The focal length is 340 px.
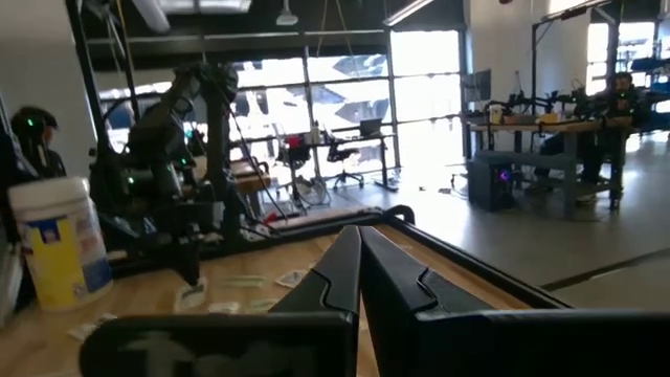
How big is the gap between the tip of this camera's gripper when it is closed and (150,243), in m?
0.450

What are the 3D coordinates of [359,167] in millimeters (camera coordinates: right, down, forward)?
(374, -266, 4927)

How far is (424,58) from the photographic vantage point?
5.000m

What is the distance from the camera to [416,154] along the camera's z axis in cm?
515.6

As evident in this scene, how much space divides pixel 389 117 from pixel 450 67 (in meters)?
1.174

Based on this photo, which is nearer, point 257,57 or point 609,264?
point 609,264

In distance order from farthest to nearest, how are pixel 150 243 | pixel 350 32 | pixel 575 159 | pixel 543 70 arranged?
1. pixel 350 32
2. pixel 543 70
3. pixel 575 159
4. pixel 150 243

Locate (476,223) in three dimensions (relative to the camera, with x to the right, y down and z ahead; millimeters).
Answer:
(1349, 359, 3205)

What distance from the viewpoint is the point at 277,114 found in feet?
15.946

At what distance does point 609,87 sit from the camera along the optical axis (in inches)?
126.73

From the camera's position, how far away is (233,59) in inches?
184.57

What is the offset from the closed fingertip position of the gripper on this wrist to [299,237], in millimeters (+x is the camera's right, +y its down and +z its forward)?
(-88, 100, 674)

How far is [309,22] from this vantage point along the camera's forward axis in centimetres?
477.6

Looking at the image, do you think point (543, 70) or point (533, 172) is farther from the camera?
point (543, 70)

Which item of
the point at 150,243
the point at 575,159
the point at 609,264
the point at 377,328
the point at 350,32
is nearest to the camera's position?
the point at 377,328

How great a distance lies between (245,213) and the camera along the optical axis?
76.1cm

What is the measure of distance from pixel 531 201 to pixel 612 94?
123.9 centimetres

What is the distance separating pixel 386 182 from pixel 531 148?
6.059 feet

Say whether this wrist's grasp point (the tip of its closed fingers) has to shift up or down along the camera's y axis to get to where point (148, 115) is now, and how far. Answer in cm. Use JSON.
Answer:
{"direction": "up", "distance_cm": 13.5}

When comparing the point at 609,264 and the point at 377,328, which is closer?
the point at 377,328

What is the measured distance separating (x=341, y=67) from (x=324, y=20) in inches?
26.88

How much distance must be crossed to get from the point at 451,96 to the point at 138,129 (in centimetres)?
516.4

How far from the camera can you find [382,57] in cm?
496.2

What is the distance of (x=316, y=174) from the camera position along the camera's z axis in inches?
181.58

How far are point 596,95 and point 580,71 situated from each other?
130.6cm

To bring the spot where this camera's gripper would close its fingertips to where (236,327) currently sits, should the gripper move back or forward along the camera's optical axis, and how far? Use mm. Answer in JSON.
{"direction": "back", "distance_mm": 75}

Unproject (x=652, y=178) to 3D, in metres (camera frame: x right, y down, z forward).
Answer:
(3.614, -0.077, 3.825)
